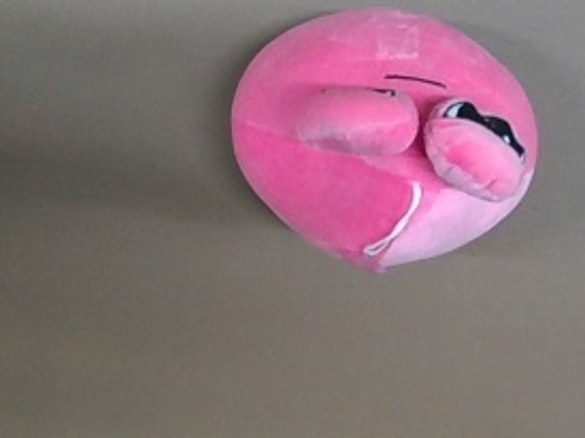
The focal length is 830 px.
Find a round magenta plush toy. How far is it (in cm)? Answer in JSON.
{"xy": [383, 130], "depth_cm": 38.9}
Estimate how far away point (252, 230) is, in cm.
60.8
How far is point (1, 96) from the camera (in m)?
0.590
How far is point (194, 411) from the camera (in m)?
0.657
